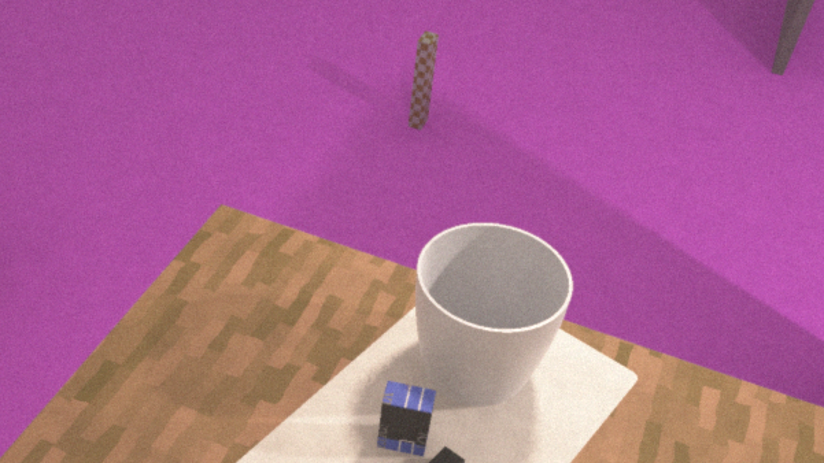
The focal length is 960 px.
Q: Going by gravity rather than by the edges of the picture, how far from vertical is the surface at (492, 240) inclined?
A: 2 degrees
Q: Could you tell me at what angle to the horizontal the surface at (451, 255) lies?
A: 86 degrees
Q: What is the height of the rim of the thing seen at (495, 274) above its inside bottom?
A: 13.8 centimeters
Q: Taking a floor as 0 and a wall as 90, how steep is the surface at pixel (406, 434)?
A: 90 degrees
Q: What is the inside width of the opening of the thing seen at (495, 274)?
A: 15.1 centimeters
